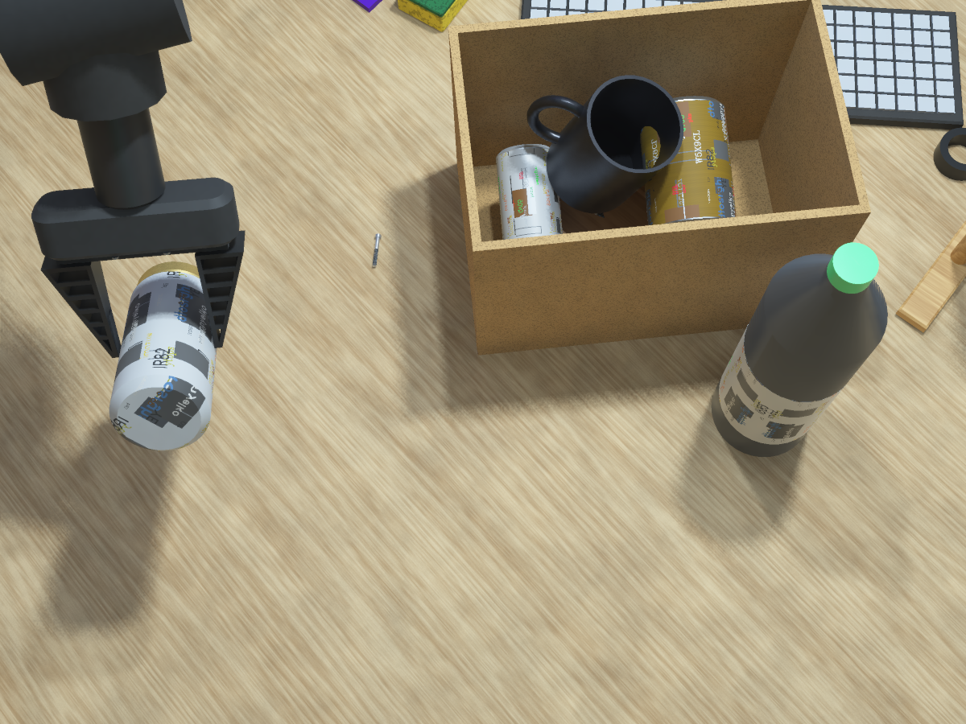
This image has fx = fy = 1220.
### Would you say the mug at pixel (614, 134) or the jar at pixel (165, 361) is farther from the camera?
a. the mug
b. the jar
a

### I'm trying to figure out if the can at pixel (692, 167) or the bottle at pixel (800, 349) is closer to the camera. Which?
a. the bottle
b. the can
a

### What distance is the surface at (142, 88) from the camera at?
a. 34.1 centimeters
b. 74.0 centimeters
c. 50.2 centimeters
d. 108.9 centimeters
b

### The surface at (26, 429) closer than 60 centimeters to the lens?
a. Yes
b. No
b

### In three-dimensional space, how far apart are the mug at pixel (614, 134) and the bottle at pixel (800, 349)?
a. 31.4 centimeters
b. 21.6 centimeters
a

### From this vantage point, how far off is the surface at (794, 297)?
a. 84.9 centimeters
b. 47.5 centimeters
a

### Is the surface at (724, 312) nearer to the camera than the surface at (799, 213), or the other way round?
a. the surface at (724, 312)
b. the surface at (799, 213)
b

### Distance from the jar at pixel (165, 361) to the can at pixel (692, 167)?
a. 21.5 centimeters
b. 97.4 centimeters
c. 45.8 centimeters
c

